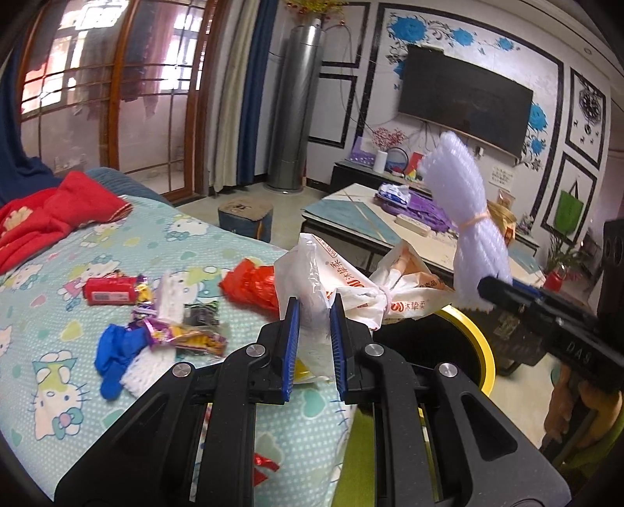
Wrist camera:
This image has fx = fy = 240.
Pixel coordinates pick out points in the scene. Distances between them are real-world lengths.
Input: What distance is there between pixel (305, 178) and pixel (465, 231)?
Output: 2.617 meters
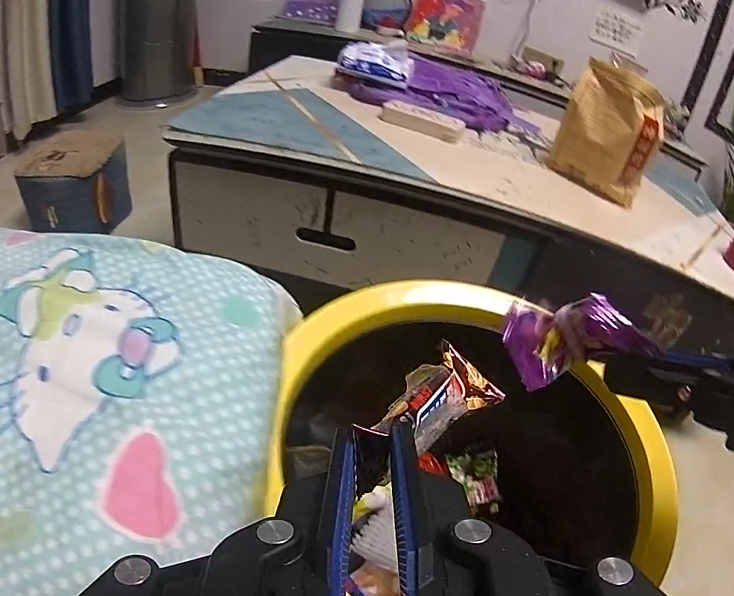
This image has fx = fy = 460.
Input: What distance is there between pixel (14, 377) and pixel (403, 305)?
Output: 0.246 meters
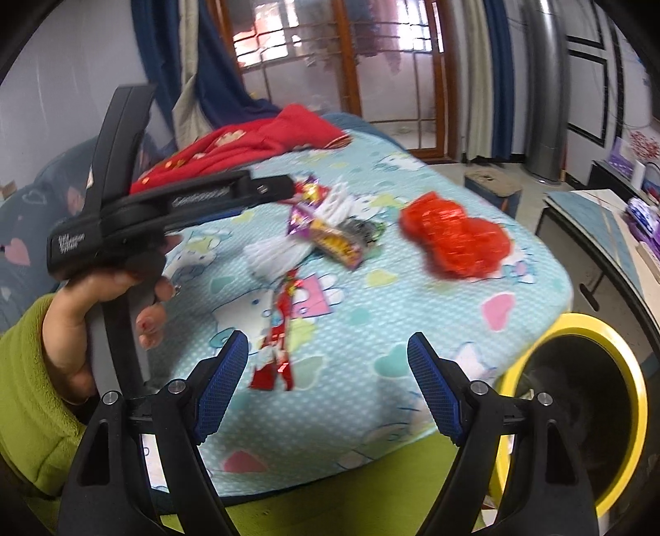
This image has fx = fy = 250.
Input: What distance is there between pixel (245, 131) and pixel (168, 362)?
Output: 0.649 meters
